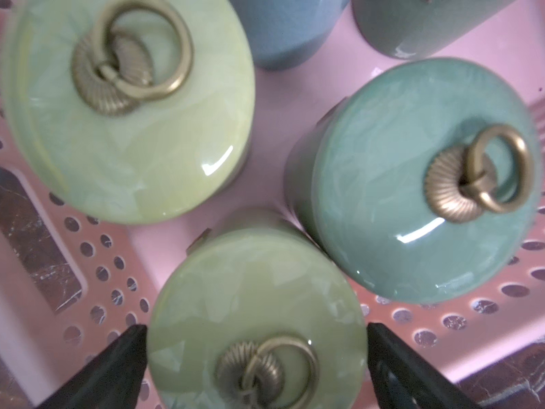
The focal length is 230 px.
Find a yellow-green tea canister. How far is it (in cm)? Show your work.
Position in the image: (249, 283)
Edge pixels: (154, 308), (360, 308)
Size in the image = 360 − 154 = 206 px
Actual size ≈ 7.0 cm
Depth = focal length × actual size ÷ size in the image = 230 × 7.0 ÷ 206 = 7.8 cm
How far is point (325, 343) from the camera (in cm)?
7.4
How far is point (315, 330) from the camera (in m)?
0.07
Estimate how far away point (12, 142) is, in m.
0.11
